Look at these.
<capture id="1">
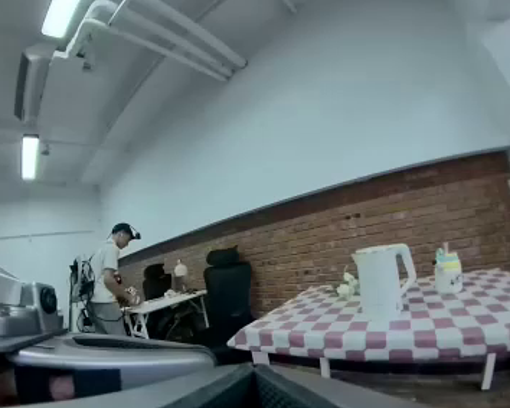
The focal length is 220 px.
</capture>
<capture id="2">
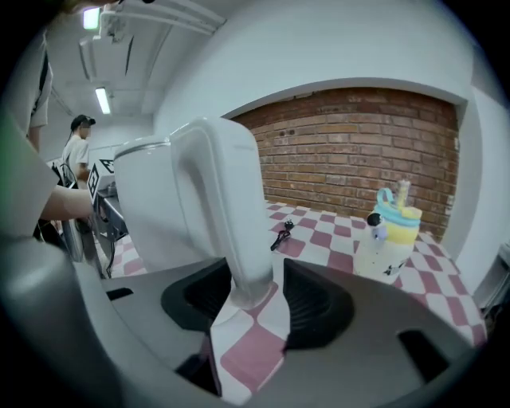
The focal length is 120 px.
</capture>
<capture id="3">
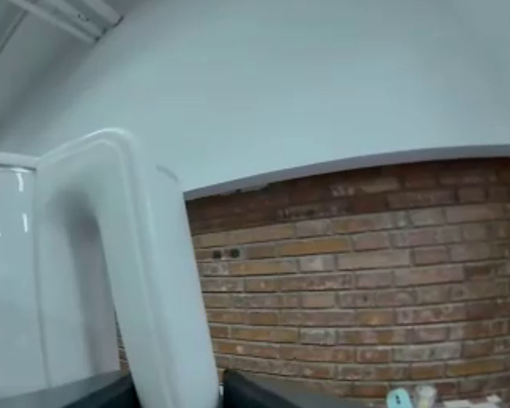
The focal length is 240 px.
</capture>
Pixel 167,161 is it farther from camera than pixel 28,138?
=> No
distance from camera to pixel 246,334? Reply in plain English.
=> About 76cm from the camera.
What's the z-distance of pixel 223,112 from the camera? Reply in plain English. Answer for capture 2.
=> It's about 84cm away.
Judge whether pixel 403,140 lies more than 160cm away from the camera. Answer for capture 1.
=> No
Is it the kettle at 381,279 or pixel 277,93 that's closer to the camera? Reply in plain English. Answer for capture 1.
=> Looks like the kettle at 381,279.
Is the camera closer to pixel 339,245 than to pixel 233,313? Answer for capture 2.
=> No
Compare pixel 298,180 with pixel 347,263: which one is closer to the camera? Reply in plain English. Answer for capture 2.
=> It's pixel 347,263.
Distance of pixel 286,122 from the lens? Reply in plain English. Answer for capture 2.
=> 69cm.
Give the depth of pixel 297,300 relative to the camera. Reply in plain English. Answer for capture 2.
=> Its depth is about 7cm.
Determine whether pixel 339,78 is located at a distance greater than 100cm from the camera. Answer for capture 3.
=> No
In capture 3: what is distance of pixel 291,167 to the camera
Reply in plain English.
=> 74cm, roughly.
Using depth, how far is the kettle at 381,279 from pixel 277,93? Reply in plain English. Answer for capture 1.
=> Around 160cm.
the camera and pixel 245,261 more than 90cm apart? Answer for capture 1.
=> Yes
